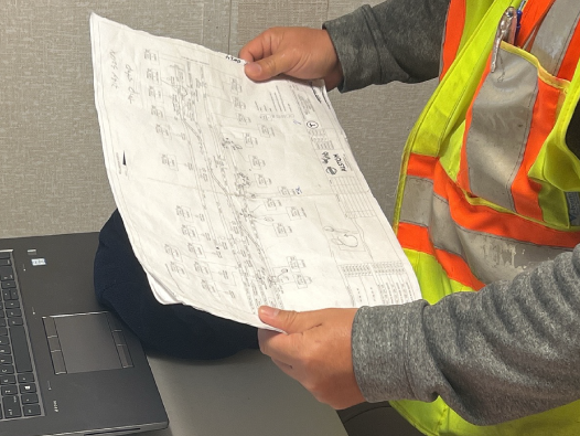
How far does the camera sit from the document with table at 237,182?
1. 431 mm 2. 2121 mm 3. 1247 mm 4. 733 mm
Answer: 3. 1247 mm
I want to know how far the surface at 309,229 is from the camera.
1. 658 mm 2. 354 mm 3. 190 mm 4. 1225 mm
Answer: 4. 1225 mm
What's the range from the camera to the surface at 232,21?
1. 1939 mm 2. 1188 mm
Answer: 1. 1939 mm
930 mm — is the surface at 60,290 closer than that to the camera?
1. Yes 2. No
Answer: 2. No
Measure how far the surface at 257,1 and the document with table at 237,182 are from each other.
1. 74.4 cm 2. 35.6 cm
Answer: 1. 74.4 cm
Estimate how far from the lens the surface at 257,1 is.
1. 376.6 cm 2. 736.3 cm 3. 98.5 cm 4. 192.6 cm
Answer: 4. 192.6 cm
